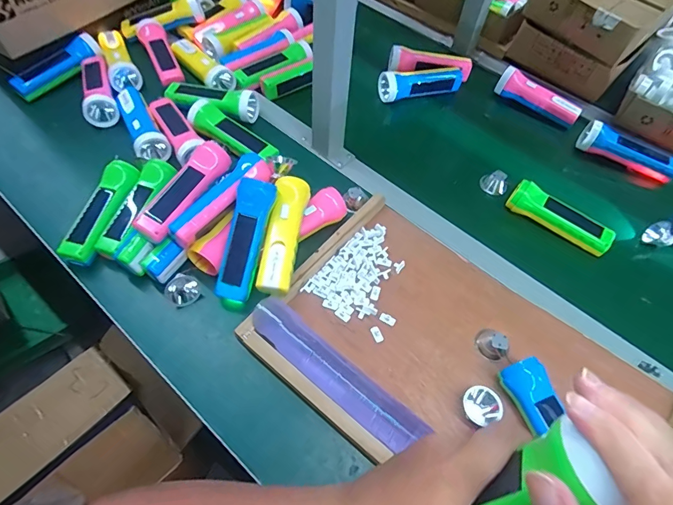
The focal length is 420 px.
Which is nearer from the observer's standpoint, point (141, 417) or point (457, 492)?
point (457, 492)

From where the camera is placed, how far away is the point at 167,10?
2.826ft

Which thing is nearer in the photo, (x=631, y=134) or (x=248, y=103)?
(x=248, y=103)

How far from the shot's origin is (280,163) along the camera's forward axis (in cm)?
58.8

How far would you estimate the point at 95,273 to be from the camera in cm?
59.0

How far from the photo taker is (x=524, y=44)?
0.84m

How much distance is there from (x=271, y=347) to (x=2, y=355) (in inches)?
39.01

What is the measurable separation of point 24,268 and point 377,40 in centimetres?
124.1

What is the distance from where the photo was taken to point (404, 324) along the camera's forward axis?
0.54m

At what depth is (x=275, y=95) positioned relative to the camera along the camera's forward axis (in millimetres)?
780

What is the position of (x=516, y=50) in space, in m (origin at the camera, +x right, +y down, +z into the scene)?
(0.368, -0.414, 0.863)

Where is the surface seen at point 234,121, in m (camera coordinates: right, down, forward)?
(-0.179, -0.229, 0.741)

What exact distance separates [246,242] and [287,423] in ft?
0.73

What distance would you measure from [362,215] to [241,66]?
393mm

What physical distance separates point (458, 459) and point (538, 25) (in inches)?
33.85

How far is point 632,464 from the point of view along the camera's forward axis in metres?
0.18

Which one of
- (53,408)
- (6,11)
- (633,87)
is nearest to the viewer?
(6,11)

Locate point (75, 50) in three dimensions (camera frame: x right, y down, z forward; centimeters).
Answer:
(-47.3, -36.5, 76.4)

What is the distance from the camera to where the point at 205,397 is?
489mm

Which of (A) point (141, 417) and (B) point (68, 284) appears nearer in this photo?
(A) point (141, 417)

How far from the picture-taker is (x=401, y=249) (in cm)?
60.5

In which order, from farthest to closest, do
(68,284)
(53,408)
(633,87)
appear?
(68,284) > (53,408) > (633,87)

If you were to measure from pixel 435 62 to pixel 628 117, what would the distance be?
36.7 cm
